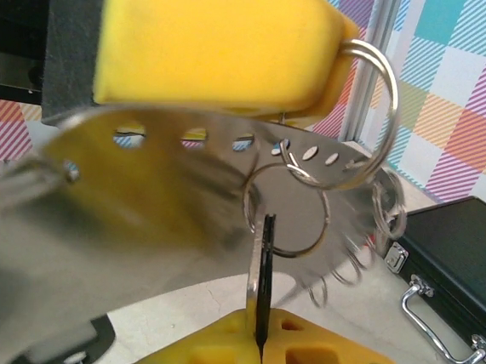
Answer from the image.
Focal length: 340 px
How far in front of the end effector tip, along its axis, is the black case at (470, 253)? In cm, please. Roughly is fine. About 29cm.
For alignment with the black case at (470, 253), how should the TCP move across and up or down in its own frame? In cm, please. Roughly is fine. Right 28cm and down 17cm.
